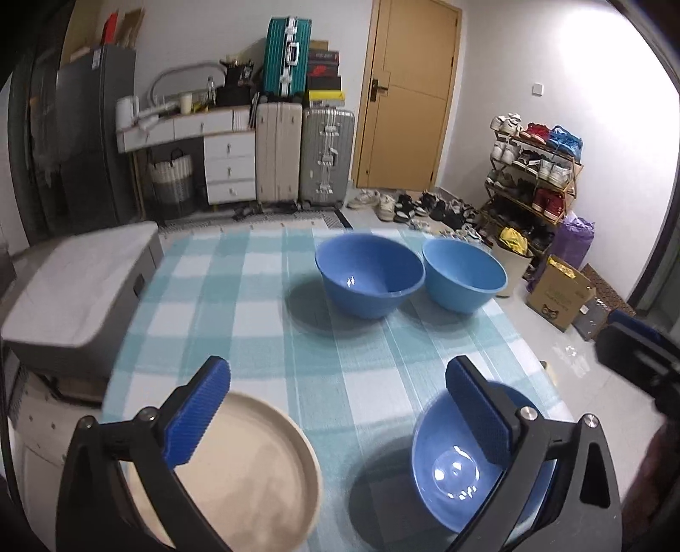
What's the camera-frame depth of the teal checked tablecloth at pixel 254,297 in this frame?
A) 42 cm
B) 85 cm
A)
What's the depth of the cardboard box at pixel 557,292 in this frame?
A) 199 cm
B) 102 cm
B)
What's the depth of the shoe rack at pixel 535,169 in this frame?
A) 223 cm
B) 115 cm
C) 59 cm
B)
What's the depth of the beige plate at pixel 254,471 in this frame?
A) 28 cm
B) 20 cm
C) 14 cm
B)
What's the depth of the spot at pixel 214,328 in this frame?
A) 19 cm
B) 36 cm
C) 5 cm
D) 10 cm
B)
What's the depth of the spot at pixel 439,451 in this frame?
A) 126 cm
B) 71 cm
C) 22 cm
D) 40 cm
C)
